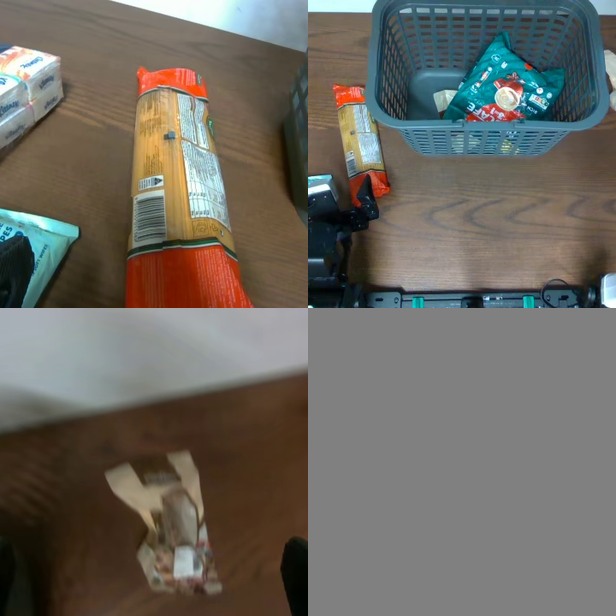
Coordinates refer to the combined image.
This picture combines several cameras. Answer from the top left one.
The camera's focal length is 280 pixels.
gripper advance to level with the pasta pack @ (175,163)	13.9cm.
